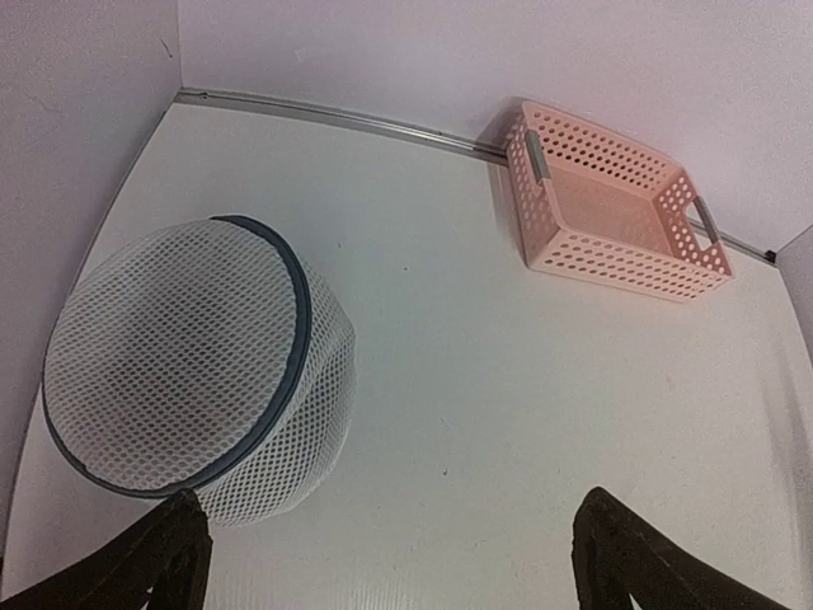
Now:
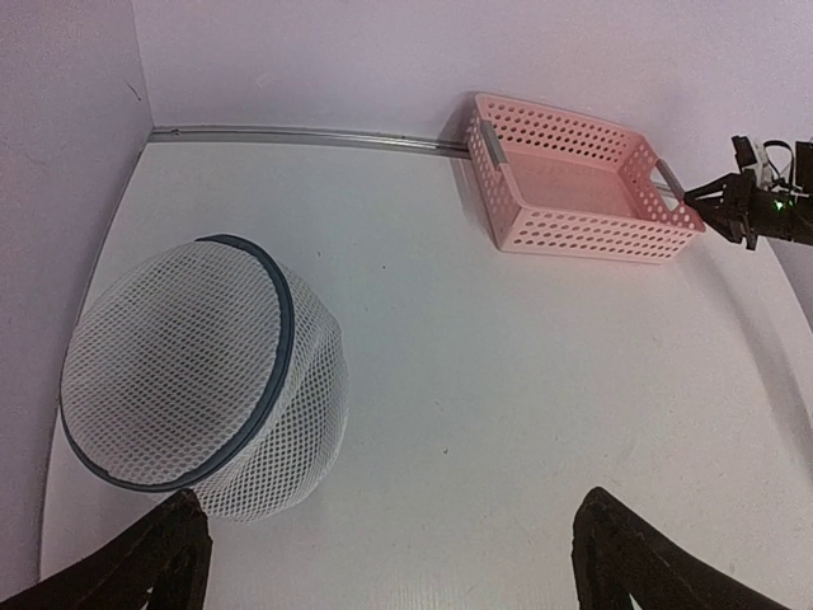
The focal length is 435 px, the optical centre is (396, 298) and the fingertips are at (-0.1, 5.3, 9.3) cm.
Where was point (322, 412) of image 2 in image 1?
[325, 422]
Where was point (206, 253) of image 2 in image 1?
[221, 234]
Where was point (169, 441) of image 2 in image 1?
[156, 445]
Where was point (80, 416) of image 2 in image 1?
[62, 398]
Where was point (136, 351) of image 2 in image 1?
[131, 333]
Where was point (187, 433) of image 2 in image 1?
[177, 439]
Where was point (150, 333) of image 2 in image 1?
[149, 315]
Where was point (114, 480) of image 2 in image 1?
[93, 477]
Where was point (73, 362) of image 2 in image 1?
[61, 336]
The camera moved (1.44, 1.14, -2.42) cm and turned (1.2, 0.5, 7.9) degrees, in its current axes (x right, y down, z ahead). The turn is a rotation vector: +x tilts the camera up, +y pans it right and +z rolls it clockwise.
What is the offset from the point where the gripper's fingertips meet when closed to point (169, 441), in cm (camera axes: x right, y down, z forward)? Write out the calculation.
Match in image 1: (156, 445)
Lens distortion: too large to triangulate
Depth by eye ≈ 18.3 cm
Right of the camera ≈ -11.0 cm
Down from the camera ≈ 6.9 cm
From the fingertips = (right, down, depth) − fingertips = (-11.0, 6.9, 18.3) − (-0.1, 5.3, 9.3) = (-10.9, 1.6, 9.0) cm
Between the fingers? no
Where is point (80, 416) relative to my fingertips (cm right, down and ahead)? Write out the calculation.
Match in image 1: (62, 398)
Lens distortion: too large to triangulate
Depth by eye ≈ 19.2 cm
Right of the camera ≈ -17.6 cm
Down from the camera ≈ 6.6 cm
From the fingertips = (right, down, depth) − fingertips = (-17.6, 6.6, 19.2) − (-0.1, 5.3, 9.3) = (-17.5, 1.3, 9.9) cm
Between the fingers? no
